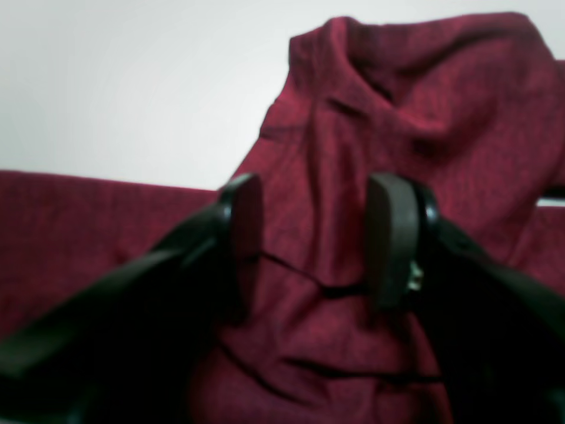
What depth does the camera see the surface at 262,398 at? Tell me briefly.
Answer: Roughly 11.9 cm.
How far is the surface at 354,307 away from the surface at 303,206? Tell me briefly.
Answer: They're about 4.4 cm apart.
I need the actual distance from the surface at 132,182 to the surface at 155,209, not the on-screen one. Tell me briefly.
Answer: About 1.8 cm apart.
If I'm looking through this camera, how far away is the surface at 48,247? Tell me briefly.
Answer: Close to 14.7 cm.
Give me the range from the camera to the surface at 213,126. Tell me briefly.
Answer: I'd estimate 15.8 cm.
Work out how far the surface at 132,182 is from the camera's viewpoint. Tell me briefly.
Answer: It's 15.3 cm away.
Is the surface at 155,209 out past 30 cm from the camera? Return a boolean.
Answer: false
